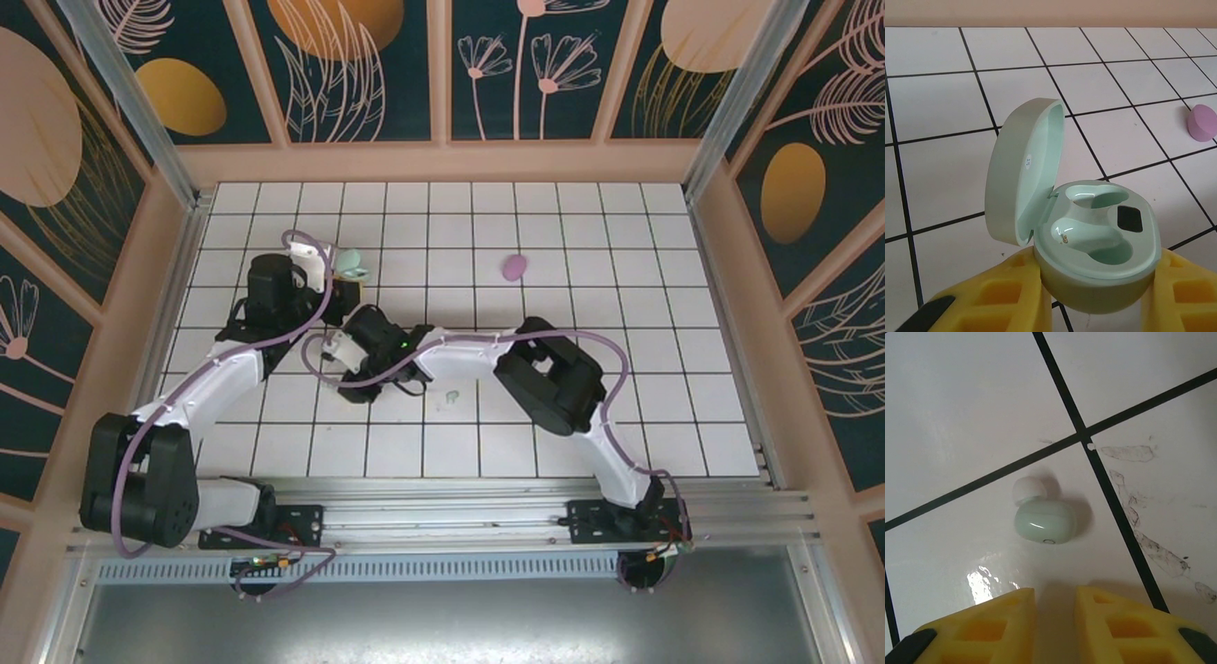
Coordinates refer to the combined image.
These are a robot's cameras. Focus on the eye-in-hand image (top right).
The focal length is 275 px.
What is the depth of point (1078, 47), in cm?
45.1
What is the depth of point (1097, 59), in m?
0.446
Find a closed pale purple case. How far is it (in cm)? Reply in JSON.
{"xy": [1204, 123], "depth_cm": 39.0}
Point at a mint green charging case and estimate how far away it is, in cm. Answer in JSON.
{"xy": [1098, 238], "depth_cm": 8.6}
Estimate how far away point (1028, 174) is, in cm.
10.0
